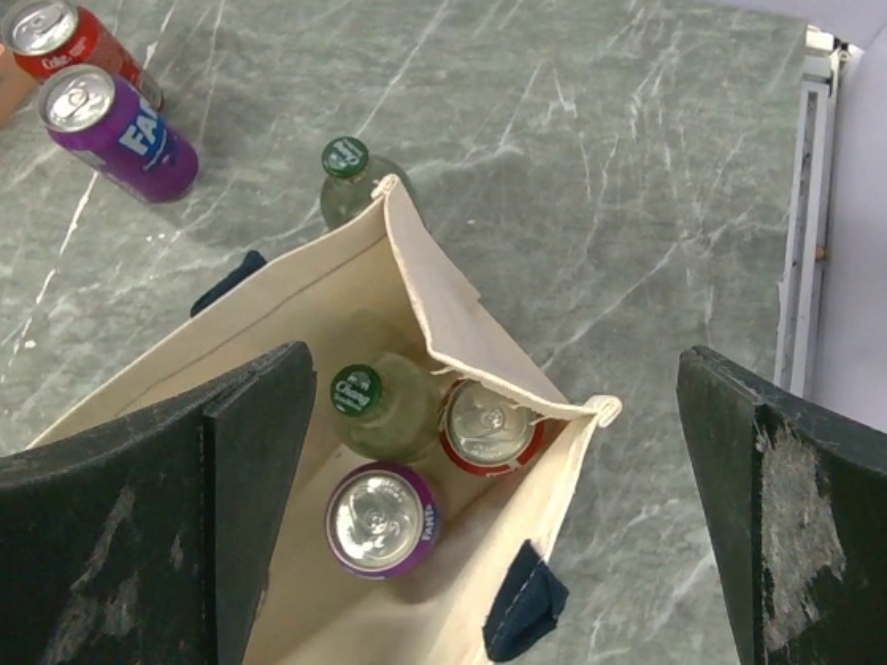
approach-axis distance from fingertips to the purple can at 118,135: 0.278 metres.
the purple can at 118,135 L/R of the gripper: Left.
